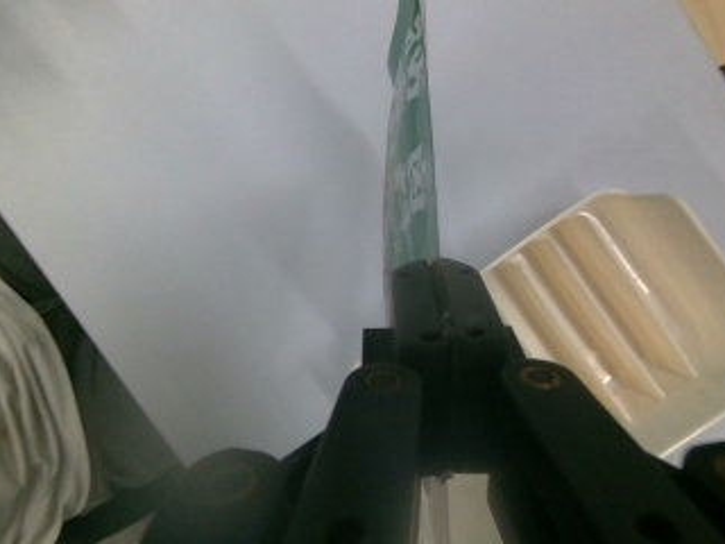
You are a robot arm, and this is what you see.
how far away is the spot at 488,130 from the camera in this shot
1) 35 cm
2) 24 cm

1) 35 cm

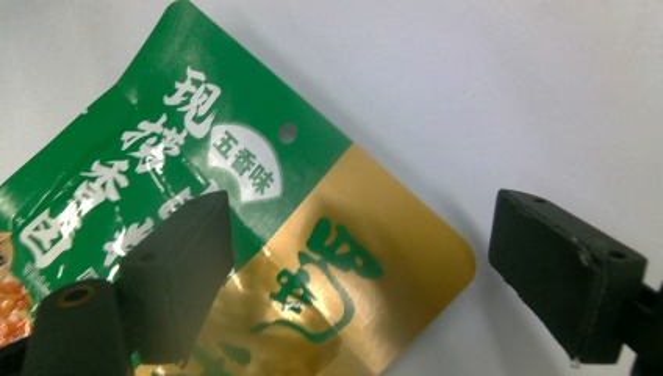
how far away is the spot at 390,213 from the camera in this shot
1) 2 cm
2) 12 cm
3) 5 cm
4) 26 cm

2) 12 cm

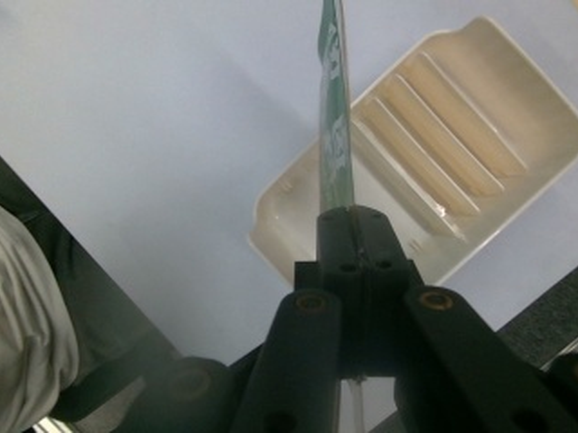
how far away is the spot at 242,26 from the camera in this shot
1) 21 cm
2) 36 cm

2) 36 cm

